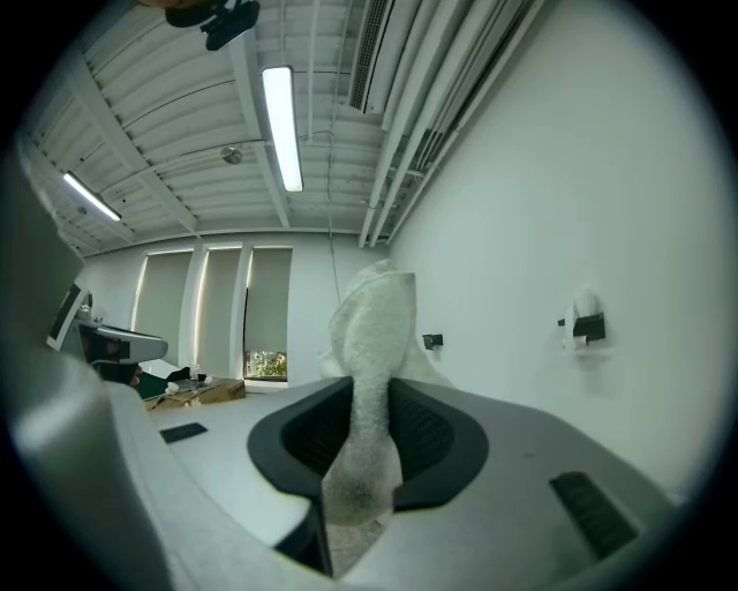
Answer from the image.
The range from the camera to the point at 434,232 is 1.634 metres.
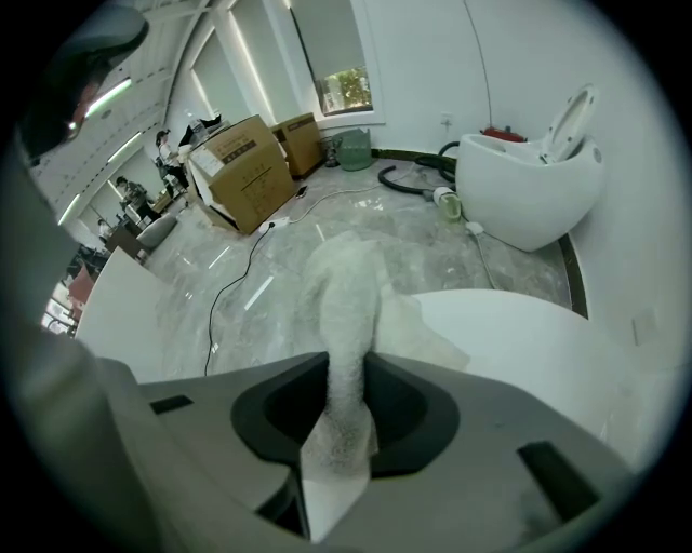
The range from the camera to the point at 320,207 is 1.103 metres.
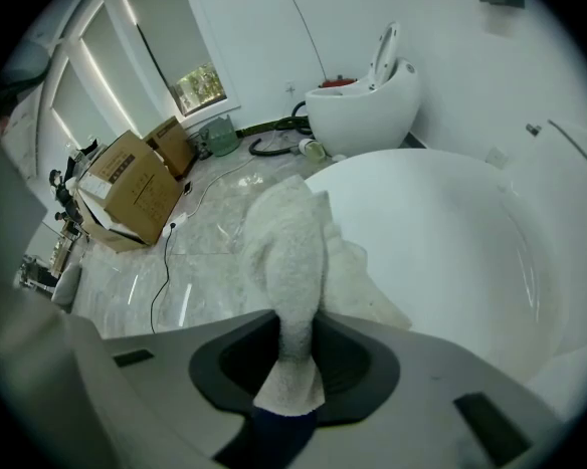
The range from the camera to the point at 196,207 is 0.994 metres.
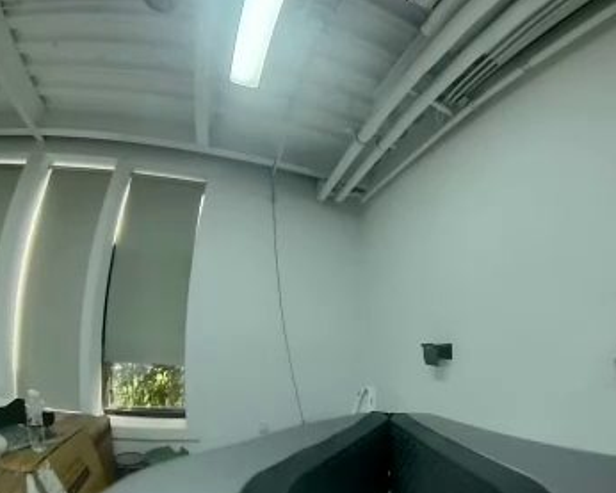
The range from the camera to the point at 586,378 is 0.620 metres.
